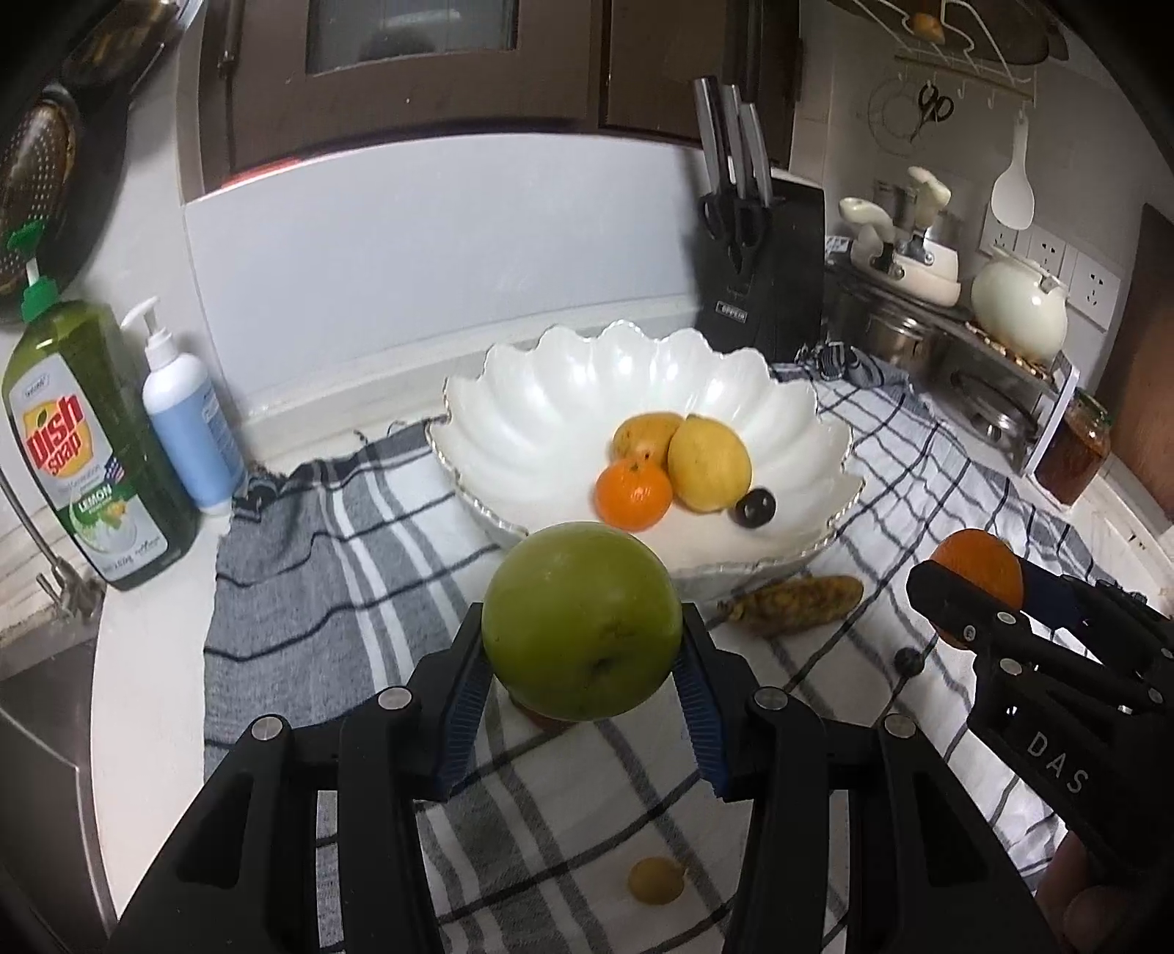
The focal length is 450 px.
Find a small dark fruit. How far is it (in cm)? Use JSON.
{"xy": [752, 511], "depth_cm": 27.9}
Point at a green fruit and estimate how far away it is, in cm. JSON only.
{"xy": [580, 617], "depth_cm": 8.7}
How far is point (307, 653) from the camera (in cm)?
21.4
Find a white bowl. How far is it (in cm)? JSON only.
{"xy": [523, 439], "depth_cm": 34.6}
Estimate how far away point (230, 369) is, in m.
0.291
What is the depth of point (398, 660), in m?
0.220
